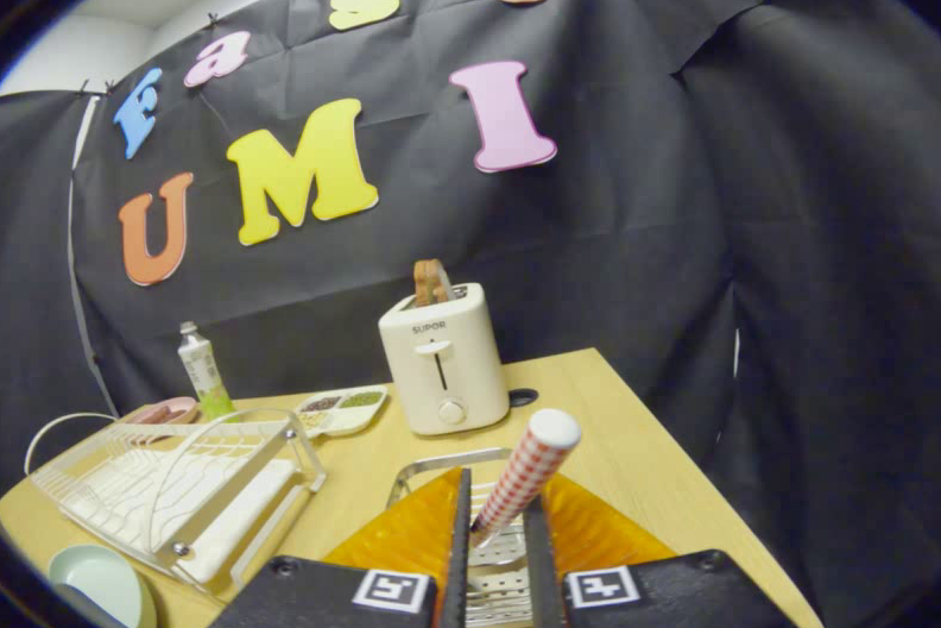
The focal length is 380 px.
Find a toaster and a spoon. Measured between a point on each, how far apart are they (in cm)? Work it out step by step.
Toaster: pixel (443, 364), depth: about 39.8 cm
Spoon: pixel (525, 471), depth: about 8.8 cm
Gap in the image plane: about 6.4 cm
Depth gap = 39.8 - 8.8 = 31.0 cm
Straight-line distance = sqrt(gap in the image plane^2 + depth gap^2) = sqrt(6.4^2 + 31.0^2) = 31.7 cm
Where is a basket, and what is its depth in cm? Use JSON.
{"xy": [491, 571], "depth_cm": 18.5}
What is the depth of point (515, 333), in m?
0.740
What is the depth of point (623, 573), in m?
0.062
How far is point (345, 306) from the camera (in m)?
0.721
